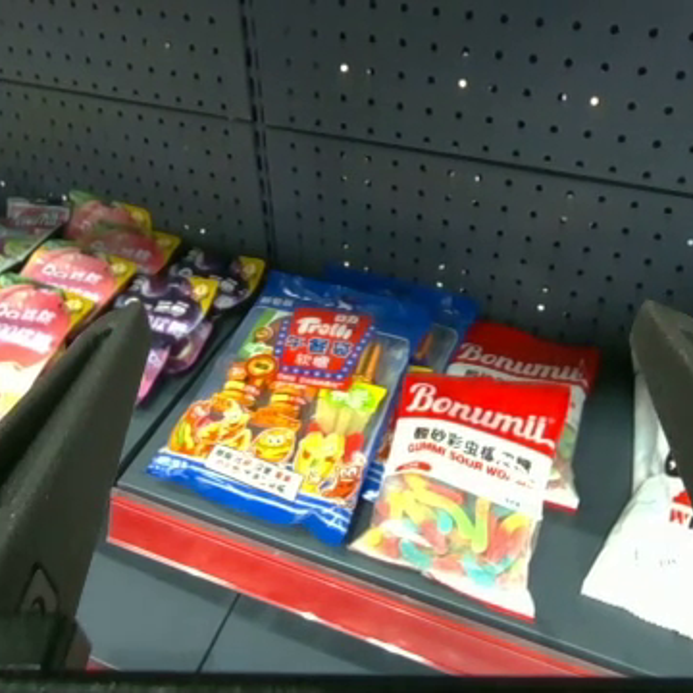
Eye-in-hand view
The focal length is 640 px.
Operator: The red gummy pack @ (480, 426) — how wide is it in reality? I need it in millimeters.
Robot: 111 mm
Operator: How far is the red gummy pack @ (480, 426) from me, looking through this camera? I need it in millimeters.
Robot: 470 mm
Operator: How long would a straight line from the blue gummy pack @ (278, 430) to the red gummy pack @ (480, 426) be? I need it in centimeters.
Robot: 15.1 cm
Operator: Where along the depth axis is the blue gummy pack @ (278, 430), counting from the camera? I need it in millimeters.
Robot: 482 mm
